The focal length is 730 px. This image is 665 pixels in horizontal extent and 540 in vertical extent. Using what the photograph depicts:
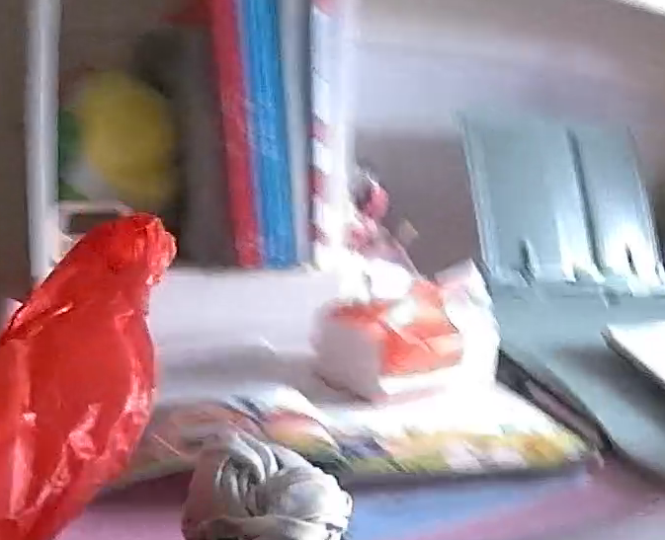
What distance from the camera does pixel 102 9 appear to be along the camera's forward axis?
0.771m

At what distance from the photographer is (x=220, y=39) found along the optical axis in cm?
65.7

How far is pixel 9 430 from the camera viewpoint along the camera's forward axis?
0.457 ft

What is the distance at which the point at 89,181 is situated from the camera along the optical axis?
2.267 feet

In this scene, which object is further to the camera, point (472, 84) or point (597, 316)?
point (472, 84)

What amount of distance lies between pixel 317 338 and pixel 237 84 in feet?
0.817

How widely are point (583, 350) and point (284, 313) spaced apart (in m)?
0.294

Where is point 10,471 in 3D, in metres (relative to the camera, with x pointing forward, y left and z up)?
(0.134, 0.065, -0.039)

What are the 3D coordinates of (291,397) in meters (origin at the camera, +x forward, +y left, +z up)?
(0.529, 0.029, -0.092)

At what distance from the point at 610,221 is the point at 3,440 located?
3.061 feet

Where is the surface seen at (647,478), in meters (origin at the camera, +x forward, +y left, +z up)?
(0.499, -0.238, -0.147)

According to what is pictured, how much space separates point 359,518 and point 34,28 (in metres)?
0.507

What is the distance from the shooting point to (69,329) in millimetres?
167

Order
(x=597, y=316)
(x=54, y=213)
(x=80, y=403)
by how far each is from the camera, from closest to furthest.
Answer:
(x=80, y=403) < (x=54, y=213) < (x=597, y=316)

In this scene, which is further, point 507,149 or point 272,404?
point 507,149

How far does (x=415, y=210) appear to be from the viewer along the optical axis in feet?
3.149

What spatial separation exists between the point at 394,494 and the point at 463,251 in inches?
20.08

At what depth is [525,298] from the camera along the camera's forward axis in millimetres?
820

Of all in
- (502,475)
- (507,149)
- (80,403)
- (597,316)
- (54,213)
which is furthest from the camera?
(507,149)

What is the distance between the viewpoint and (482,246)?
867 mm

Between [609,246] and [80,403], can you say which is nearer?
[80,403]

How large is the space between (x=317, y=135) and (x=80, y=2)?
31.9cm

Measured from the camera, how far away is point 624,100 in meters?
1.093
